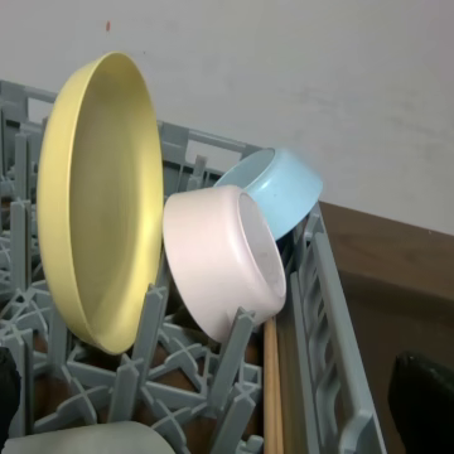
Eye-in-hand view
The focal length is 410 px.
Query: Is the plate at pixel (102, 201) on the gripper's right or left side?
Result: left
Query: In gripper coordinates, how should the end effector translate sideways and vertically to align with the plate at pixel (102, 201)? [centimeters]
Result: left 6.5 and down 3.3
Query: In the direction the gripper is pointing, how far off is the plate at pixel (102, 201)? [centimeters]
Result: 18.5
